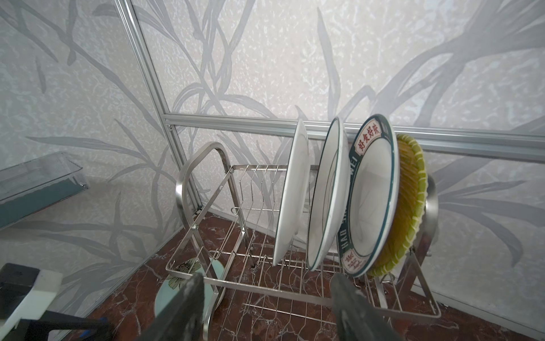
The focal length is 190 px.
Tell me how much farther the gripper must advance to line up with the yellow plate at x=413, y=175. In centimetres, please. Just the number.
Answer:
11.3
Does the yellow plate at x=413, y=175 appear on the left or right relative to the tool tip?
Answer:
right
